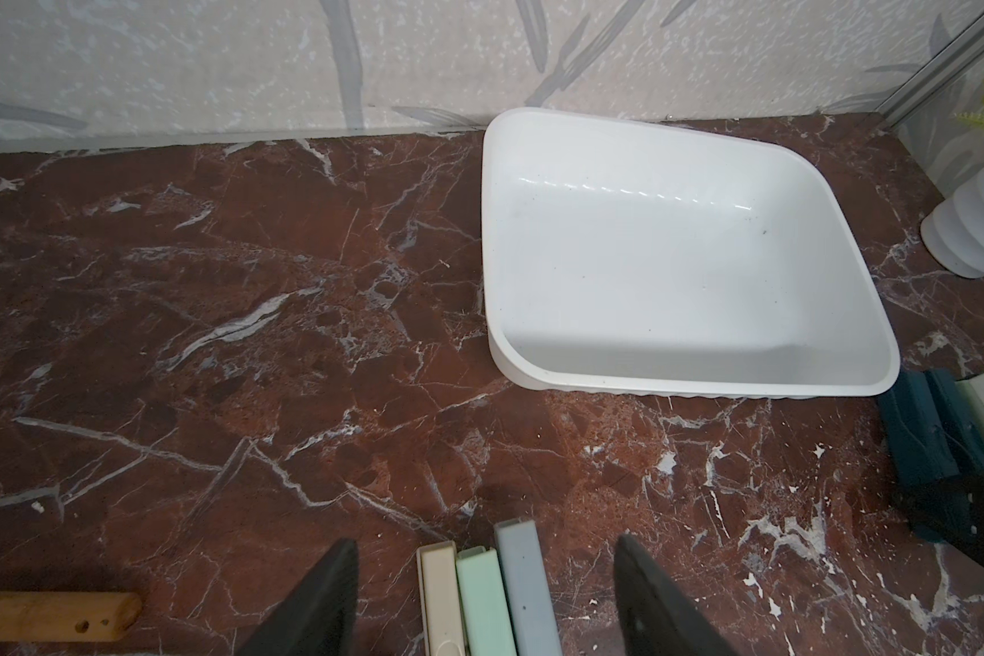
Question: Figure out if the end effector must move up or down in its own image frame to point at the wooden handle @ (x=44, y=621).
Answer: down

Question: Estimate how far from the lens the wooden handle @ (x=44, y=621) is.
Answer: 21.1 centimeters

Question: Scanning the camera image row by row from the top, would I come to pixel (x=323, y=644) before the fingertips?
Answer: no

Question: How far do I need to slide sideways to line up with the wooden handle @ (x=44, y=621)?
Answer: left by 24.3 centimeters

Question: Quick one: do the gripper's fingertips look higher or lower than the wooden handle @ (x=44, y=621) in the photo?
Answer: higher

